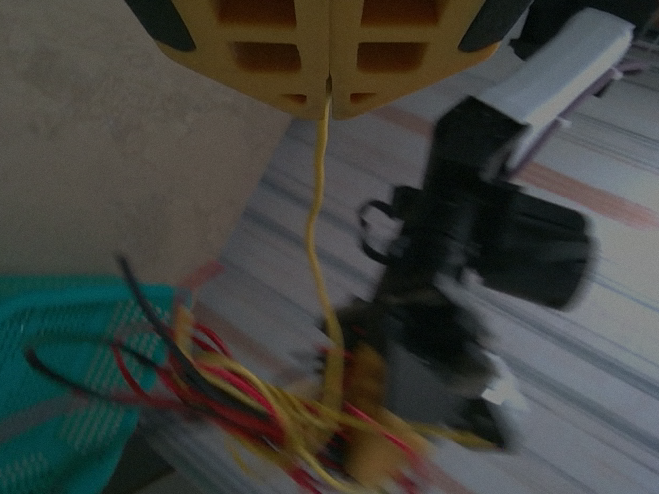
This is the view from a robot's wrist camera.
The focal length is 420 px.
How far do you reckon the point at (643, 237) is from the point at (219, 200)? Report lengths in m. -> The distance is about 0.680 m.
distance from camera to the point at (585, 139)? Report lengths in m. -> Roughly 0.690 m from the viewpoint.
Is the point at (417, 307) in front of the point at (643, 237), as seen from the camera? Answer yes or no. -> Yes.
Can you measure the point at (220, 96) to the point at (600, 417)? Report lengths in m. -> My estimate is 0.739 m.
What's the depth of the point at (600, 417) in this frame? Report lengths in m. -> The camera is 0.632 m from the point at (600, 417).
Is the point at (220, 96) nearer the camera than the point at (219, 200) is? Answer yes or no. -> Yes.
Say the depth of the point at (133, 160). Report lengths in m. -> Roughly 0.511 m.
